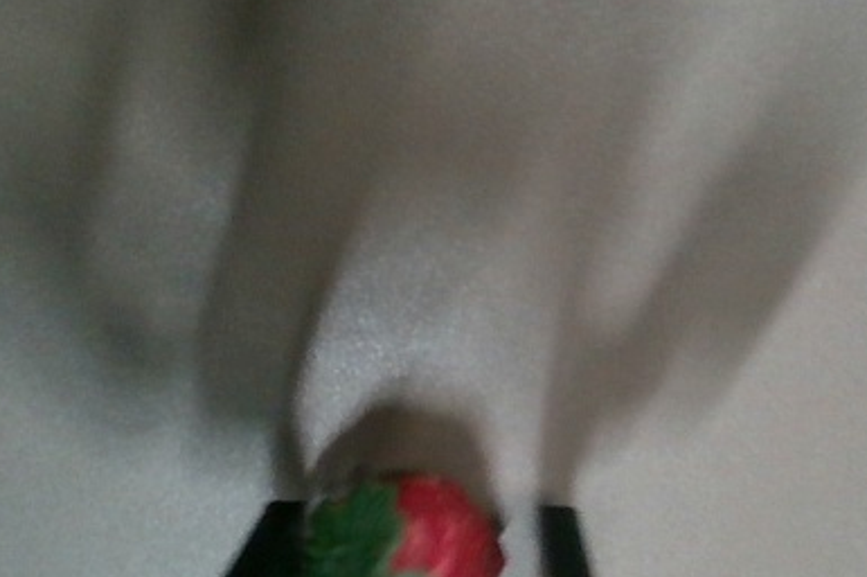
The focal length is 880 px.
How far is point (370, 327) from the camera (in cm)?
14.1
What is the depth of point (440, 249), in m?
0.14
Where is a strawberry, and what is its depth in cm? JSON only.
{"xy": [404, 569], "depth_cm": 13.7}
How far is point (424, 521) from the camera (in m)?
0.14
